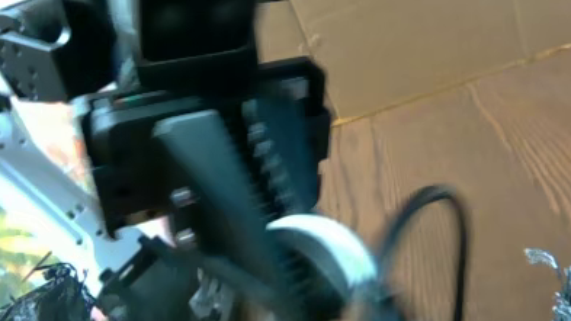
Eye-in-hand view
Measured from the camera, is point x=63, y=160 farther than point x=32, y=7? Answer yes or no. Yes.
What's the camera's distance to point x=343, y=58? About 0.914 meters.
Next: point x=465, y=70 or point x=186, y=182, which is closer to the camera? Point x=186, y=182.
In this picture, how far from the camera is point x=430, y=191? About 0.629 meters.
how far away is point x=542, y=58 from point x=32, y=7 About 0.863 meters.
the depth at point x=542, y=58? About 0.849 meters.
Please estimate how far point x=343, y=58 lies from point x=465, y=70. About 0.239 meters.
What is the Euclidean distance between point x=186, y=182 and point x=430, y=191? About 0.523 meters.
